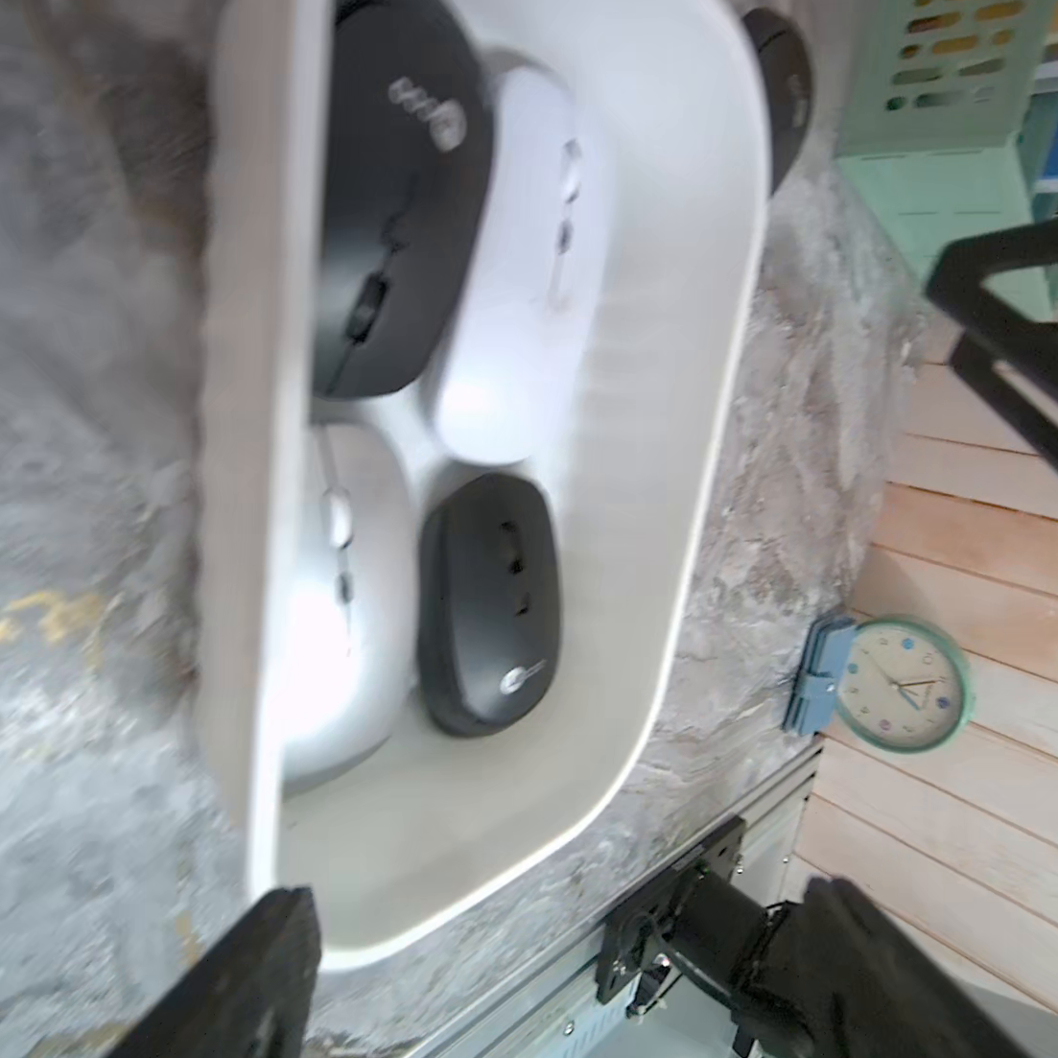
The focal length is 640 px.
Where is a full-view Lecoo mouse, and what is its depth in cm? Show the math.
Pixel: (488, 536)
Edges: (489, 474), (489, 734)
Size in the image = 734 - 474 = 260 px
Physical size ≈ 8.9 cm
Depth = focal length · physical size / size in the image = 640 · 8.9 / 260 = 21.9 cm
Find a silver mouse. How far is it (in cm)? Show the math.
Pixel: (360, 564)
Edges: (338, 774), (374, 430)
Size in the image = √((374 - 338)² + (774 - 430)²) = 346 px
Physical size ≈ 10.4 cm
Depth = focal length · physical size / size in the image = 640 · 10.4 / 346 = 19.2 cm
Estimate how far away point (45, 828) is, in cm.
16.4
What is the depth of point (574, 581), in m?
0.26
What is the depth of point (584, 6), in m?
0.17
